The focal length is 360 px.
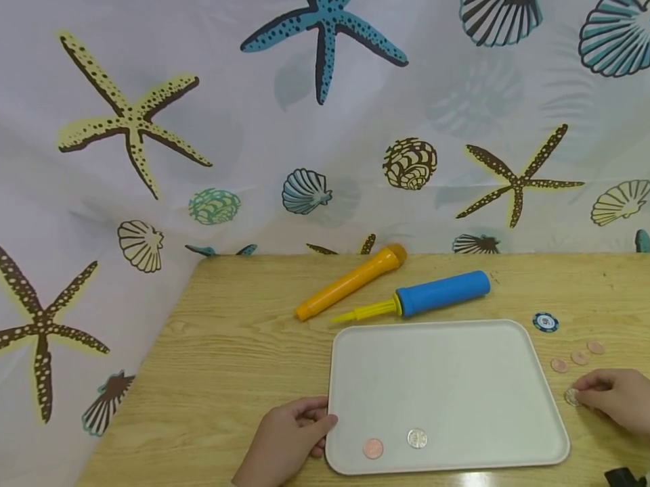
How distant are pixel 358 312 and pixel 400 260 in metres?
0.144

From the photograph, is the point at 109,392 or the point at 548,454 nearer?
the point at 548,454

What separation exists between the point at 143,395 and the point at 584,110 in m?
0.766

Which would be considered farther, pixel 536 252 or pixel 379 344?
pixel 536 252

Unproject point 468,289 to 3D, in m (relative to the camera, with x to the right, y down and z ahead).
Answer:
(0.238, 0.085, 0.570)

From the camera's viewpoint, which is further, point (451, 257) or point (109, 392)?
point (451, 257)

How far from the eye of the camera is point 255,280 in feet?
2.372

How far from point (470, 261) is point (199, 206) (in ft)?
1.627

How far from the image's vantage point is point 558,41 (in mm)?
377

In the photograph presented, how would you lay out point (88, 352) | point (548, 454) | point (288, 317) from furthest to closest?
point (288, 317), point (88, 352), point (548, 454)

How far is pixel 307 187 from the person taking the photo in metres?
0.575

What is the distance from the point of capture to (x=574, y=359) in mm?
489

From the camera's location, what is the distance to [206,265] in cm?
77.1

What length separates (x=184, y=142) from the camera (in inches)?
21.99

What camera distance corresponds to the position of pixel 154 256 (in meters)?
0.658

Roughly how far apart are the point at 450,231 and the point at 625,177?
295mm

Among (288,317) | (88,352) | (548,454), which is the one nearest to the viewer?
(548,454)

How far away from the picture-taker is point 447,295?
570 millimetres

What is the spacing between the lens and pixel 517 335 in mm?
513

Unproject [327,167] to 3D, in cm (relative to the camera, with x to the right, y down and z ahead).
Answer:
(0.5, -13.2, 56.7)

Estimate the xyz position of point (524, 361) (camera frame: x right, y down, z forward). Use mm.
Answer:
(291, 193, 488)

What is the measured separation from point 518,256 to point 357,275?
1.058 ft

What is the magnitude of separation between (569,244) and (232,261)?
26.25 inches
